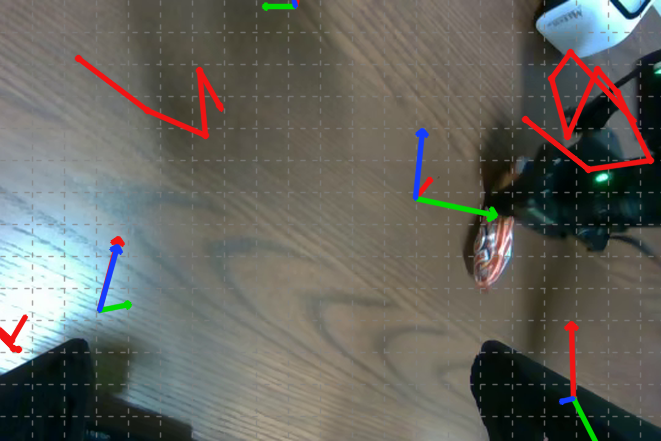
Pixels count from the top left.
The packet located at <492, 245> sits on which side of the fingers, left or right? right
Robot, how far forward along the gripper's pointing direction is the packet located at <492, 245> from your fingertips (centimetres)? about 31.8 cm
